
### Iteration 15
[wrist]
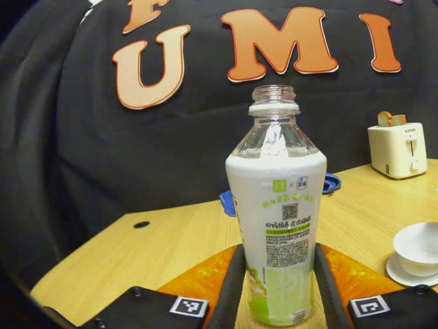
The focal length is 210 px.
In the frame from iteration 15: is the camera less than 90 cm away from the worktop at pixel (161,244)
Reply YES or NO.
YES.

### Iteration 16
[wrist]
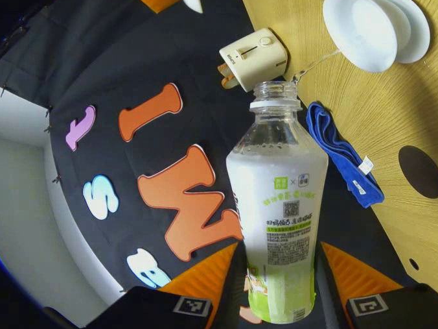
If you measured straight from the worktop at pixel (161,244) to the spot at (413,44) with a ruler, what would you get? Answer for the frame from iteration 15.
102.6 cm.
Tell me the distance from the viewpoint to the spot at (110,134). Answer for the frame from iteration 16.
73.1 cm.
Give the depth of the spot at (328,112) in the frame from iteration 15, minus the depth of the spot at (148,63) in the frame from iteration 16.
-10.6 cm.
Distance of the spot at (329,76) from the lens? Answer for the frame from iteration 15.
49.3 cm.
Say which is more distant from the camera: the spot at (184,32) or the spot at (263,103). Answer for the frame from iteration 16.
The spot at (184,32).
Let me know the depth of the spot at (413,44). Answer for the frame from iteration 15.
36.4 cm.
